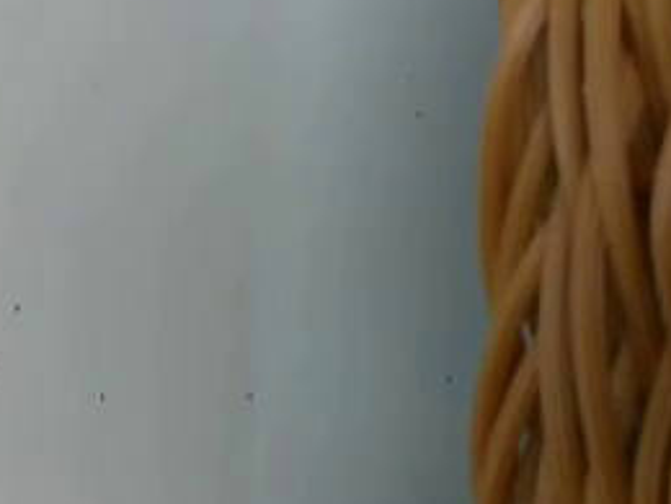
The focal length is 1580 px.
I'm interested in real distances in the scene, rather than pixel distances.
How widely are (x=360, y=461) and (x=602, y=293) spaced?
4.66 inches

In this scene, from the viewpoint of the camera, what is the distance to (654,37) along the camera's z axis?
13.6cm

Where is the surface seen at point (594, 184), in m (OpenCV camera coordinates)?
(0.023, -0.006, 0.141)

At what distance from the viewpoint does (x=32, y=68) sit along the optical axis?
211mm

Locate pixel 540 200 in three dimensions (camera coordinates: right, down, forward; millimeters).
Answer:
(19, -5, 151)

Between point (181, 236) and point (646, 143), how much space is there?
99 mm

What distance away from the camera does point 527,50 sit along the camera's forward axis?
0.491ft

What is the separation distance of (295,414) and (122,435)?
3.3 centimetres

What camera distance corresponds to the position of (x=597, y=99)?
0.14 meters

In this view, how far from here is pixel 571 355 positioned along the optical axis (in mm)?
148

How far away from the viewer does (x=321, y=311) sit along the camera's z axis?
0.811ft

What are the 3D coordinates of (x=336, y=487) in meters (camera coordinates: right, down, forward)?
(0.000, 0.038, 0.253)

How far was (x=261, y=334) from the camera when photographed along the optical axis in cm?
23.9

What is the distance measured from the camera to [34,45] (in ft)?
0.69

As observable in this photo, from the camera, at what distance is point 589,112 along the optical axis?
5.58 inches

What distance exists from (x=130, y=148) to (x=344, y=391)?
0.190 ft

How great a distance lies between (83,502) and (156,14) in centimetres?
6.7

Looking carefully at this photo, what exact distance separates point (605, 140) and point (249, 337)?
106mm
